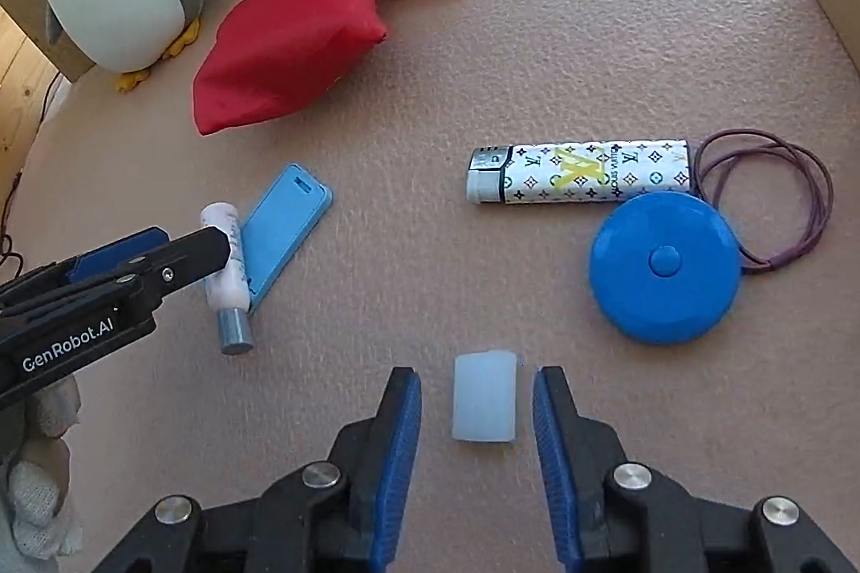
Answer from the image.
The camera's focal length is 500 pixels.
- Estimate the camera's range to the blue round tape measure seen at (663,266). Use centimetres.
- about 14.6cm
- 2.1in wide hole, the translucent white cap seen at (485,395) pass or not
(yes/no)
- yes
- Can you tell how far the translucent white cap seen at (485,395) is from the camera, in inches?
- about 6.4in
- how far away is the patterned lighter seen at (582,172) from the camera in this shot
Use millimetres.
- about 169mm
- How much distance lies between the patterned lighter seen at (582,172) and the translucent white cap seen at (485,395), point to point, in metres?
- about 0.083m
